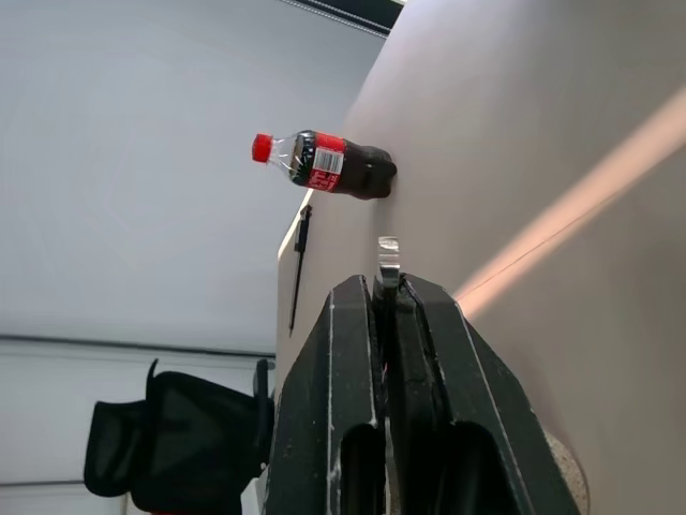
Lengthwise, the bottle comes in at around 14.5 cm.
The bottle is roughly 5.6 cm across.
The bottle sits 41.0 cm from the camera.
